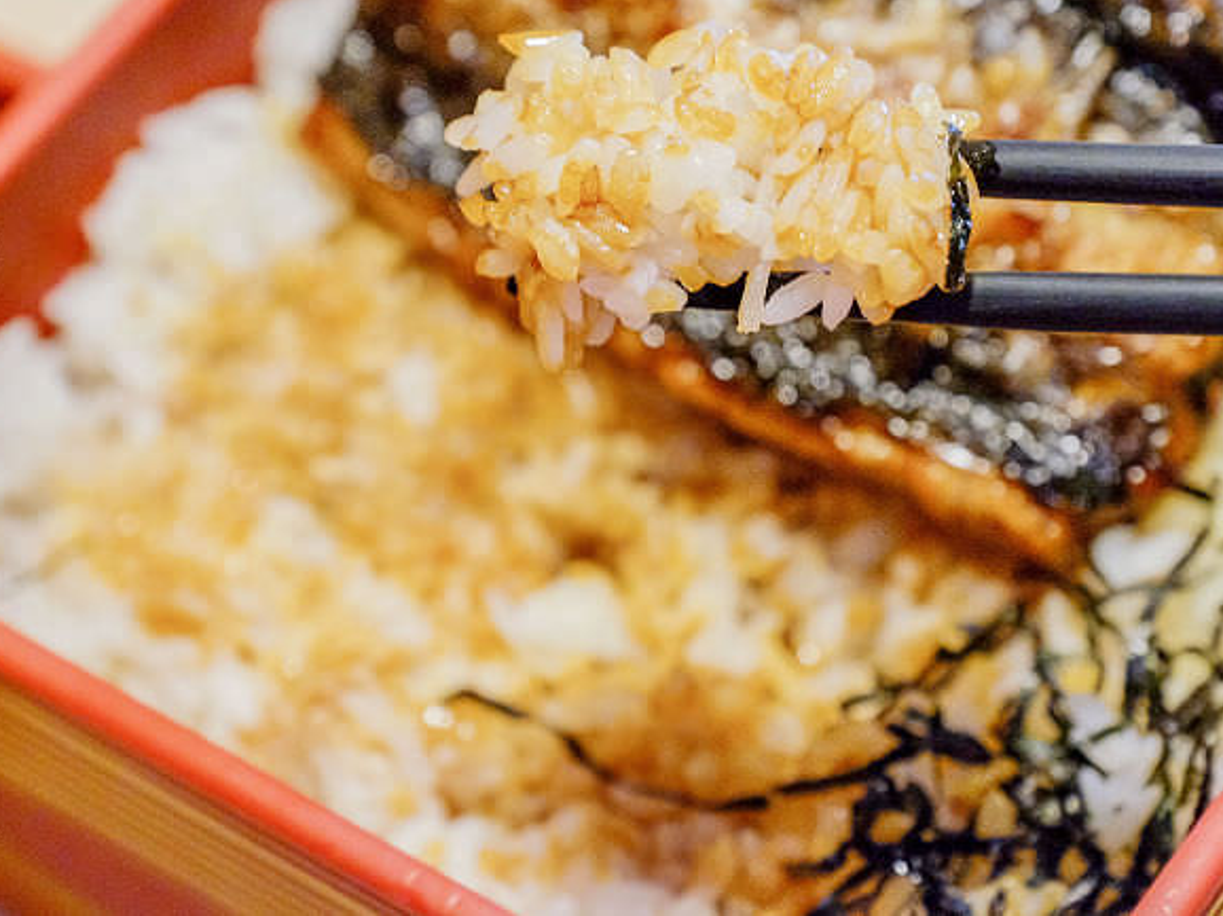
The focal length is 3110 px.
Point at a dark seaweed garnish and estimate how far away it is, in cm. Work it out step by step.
Position in the image: (959, 208)
Endpoints: (955, 292), (961, 123)
Span in pixels = sqrt((961 - 955)**2 + (292 - 123)**2) = 169 px
Physical span ~ 1.5 cm
Depth = focal length * physical span / span in pixels = 3110 * 1.5 / 169 = 27.6 cm
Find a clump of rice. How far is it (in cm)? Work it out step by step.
Position in the image: (703, 182)
Endpoints: (458, 182), (961, 174)
Span in pixels = sqrt((961 - 458)**2 + (182 - 174)**2) = 503 px
Physical span ~ 4.6 cm
Depth = focal length * physical span / span in pixels = 3110 * 4.6 / 503 = 28.4 cm
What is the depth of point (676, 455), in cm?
36.1
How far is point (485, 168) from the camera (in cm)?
28.8
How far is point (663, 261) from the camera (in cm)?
28.4
